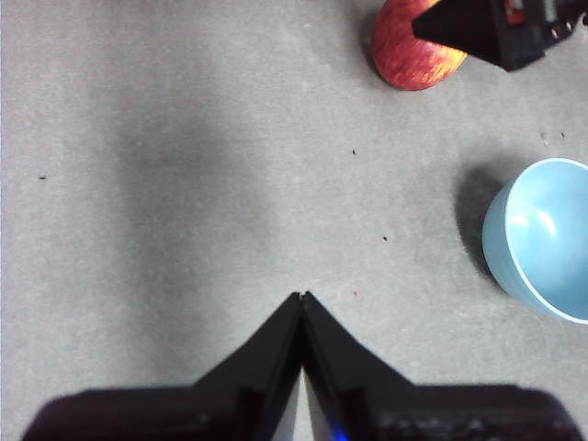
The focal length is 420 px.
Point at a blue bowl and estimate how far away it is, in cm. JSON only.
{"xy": [536, 222], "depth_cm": 35.9}
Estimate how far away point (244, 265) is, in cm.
28.5
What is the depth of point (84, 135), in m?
0.279
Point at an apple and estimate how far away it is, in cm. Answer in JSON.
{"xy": [413, 63], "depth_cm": 31.3}
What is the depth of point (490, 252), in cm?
30.7
